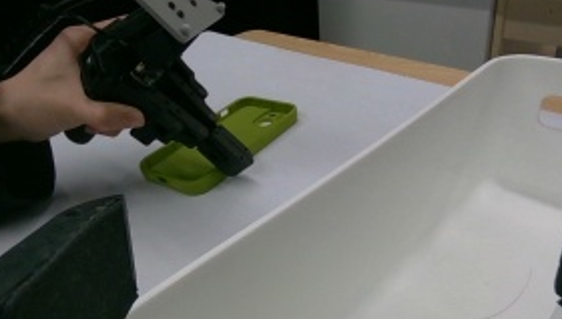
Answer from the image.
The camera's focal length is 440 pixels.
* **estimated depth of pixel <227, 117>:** 0.452 meters
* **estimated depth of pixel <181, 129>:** 0.321 meters
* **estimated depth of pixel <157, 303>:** 0.136 meters
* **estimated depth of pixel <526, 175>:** 0.282 meters
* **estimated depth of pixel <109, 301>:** 0.078 meters
